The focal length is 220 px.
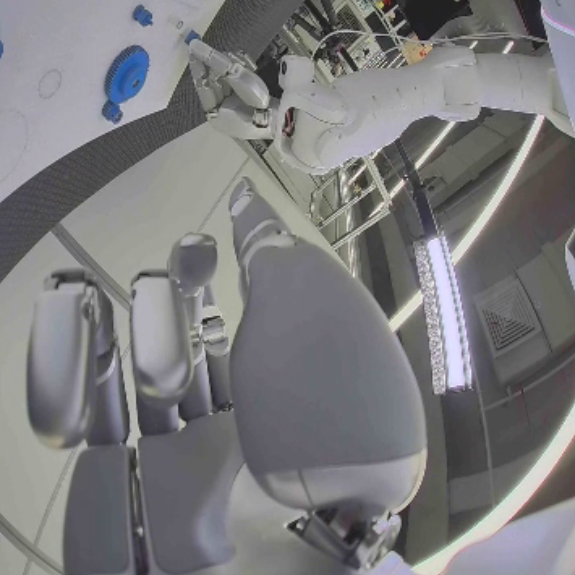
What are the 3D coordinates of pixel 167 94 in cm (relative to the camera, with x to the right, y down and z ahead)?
(-19.6, -27.0, 28.0)

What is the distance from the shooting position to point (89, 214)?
0.72 m

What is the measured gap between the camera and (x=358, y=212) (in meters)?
2.72

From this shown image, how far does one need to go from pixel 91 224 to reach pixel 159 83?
2.908 ft

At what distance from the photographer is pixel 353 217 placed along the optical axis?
8.609 feet

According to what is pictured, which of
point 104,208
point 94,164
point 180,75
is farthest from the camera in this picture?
point 104,208

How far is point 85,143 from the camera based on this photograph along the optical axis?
169 mm

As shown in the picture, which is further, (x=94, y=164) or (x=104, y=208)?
(x=104, y=208)

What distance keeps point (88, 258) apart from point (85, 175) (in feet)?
2.67

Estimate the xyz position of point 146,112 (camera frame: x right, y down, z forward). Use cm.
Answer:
(-22.2, -23.3, 26.1)

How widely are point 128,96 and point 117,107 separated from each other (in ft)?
0.06

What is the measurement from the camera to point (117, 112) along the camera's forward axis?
0.17 meters

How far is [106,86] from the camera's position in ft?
0.46

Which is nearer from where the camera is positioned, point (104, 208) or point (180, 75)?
point (180, 75)

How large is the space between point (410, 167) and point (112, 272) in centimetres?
130.2

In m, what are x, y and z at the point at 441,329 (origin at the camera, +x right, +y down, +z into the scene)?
(0.414, 0.090, 0.512)

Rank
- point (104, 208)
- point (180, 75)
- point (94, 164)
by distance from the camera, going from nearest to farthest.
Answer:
1. point (94, 164)
2. point (180, 75)
3. point (104, 208)

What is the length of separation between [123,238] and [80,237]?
0.23 meters

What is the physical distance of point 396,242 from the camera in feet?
7.67

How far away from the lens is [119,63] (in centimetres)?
13.3

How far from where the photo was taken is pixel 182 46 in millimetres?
210
